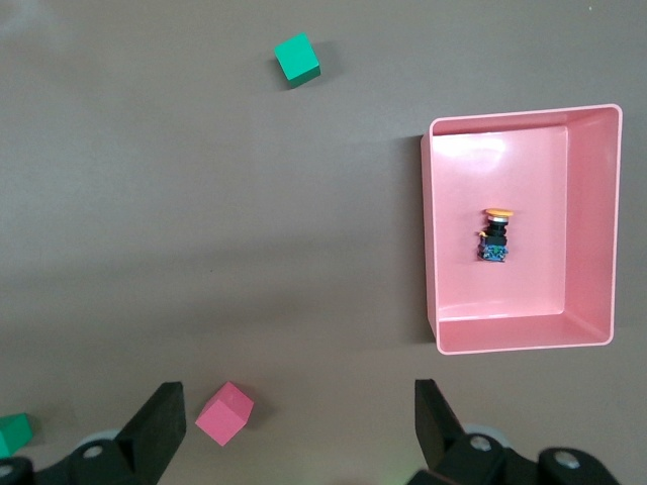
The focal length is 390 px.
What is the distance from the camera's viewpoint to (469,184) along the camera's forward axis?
23.71 inches

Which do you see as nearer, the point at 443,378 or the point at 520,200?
the point at 520,200

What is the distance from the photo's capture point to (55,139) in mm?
611

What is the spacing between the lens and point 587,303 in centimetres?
57.3

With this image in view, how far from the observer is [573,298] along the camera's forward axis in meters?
0.606

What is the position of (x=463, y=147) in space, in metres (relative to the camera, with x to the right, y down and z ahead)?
(0.209, -0.148, 0.593)

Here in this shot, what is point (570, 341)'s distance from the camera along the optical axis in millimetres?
545

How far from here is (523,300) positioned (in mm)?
629

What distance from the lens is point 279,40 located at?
577 millimetres

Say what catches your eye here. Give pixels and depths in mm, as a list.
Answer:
- button (495, 234): 588 mm
- bin (433, 232): 523 mm

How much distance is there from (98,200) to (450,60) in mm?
588

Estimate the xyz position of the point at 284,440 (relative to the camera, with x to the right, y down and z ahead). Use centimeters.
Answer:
(-7.3, 34.7, 68.8)

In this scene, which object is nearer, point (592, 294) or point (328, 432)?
point (592, 294)

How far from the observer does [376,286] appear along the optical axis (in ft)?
2.085

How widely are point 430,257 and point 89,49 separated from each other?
0.601m

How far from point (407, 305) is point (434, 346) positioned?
0.084 metres

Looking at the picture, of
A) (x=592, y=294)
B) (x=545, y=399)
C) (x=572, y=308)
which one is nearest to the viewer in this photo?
(x=592, y=294)

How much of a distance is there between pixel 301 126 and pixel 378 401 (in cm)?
47.3
